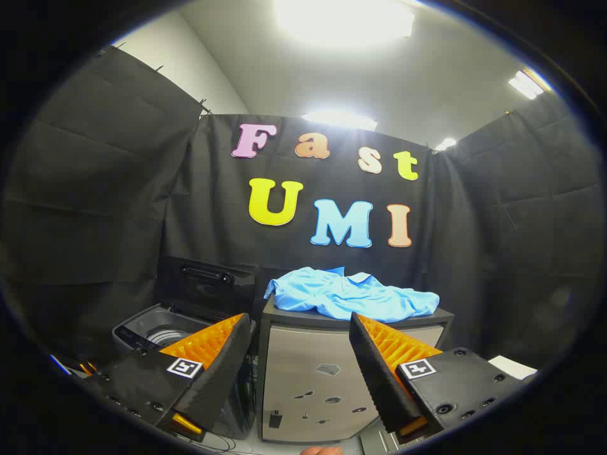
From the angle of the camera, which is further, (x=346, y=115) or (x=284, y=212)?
(x=346, y=115)

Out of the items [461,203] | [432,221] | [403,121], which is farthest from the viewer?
[403,121]

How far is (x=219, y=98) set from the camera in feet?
6.160

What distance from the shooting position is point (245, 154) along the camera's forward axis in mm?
1244

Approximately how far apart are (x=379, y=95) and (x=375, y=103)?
193 mm

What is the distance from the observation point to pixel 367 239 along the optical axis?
1194 millimetres

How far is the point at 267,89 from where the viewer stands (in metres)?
2.320

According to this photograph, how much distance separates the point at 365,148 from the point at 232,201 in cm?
97.1

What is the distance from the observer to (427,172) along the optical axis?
4.295 feet

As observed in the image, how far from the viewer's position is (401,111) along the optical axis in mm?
2289

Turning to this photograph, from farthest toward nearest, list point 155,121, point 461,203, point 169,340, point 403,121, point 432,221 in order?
1. point 403,121
2. point 432,221
3. point 461,203
4. point 155,121
5. point 169,340

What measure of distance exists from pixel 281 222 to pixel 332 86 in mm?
2391

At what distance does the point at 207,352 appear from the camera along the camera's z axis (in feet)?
0.266

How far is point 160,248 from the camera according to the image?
96.9cm

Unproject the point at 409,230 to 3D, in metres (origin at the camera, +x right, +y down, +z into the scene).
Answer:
(0.676, 0.015, 1.205)

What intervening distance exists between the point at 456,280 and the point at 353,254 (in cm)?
65.2

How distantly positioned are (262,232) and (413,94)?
2.725 meters

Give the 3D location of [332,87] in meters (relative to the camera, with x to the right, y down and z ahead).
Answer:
(0.382, -2.172, 2.152)

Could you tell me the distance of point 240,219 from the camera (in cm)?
117.6

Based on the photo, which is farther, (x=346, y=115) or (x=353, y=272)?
(x=346, y=115)

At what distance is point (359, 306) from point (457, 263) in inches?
37.50

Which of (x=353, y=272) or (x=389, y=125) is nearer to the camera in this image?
(x=353, y=272)

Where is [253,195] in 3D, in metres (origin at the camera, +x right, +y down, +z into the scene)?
(-0.299, -0.223, 1.215)
